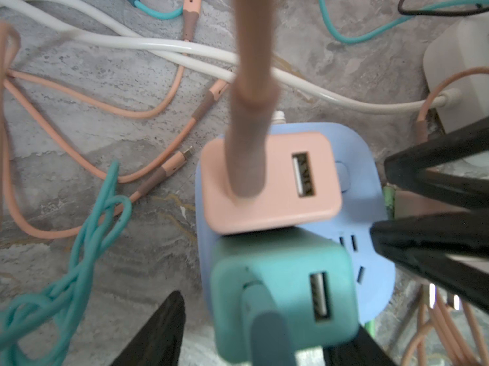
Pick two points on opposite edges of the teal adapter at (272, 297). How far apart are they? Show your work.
Actual size ≈ 3.9 cm
Edge pixels: (211, 304), (354, 289)
Size in pixels = √((354 − 211)² + (304 − 289)²) = 144 px
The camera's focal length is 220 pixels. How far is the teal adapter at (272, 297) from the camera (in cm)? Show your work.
Distance = focal length × actual size ÷ size in pixels = 220 × 3.9 ÷ 144 = 6.0 cm
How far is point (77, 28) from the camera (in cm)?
14.2
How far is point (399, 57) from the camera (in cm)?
16.8
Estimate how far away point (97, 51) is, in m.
0.142
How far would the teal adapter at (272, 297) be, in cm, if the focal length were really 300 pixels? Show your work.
Distance = focal length × actual size ÷ size in pixels = 300 × 3.9 ÷ 144 = 8.1 cm
